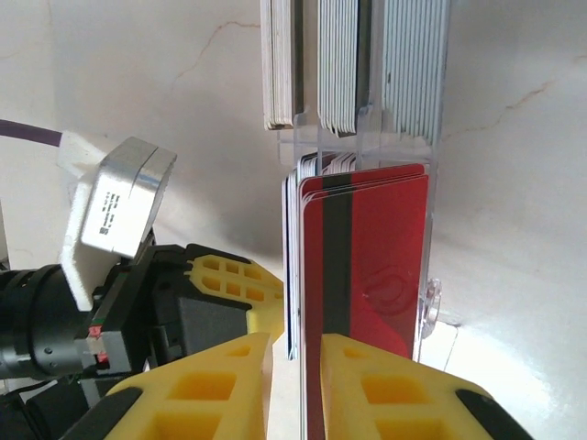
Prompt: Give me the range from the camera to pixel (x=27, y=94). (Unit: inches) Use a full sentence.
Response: Pixel (x=27, y=94) has a depth from the camera of 15.6 inches.

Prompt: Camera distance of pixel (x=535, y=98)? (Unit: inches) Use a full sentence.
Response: Along the camera's viewing axis, pixel (x=535, y=98) is 6.1 inches out.

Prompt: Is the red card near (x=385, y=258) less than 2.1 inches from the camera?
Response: No

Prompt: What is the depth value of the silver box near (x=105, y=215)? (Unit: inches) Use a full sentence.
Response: The range from the camera to the silver box near (x=105, y=215) is 5.6 inches.

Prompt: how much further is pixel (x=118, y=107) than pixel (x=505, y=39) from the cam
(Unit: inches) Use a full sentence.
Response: The additional distance from the camera to pixel (x=118, y=107), beyond pixel (x=505, y=39), is 6.2 inches.

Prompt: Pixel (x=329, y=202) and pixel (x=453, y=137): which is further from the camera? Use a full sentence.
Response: Between pixel (x=329, y=202) and pixel (x=453, y=137), the one lying at greater depth is pixel (x=453, y=137).

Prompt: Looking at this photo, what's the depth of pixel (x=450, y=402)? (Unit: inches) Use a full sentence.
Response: Pixel (x=450, y=402) sits 2.3 inches from the camera.

